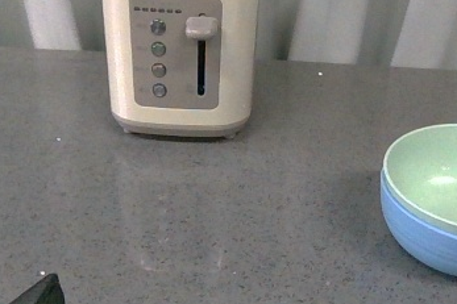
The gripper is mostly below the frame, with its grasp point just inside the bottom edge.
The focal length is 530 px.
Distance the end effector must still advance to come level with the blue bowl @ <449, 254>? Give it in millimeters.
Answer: 204 mm
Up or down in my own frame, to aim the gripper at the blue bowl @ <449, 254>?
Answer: down
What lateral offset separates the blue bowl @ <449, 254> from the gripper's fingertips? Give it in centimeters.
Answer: 14.0 cm right
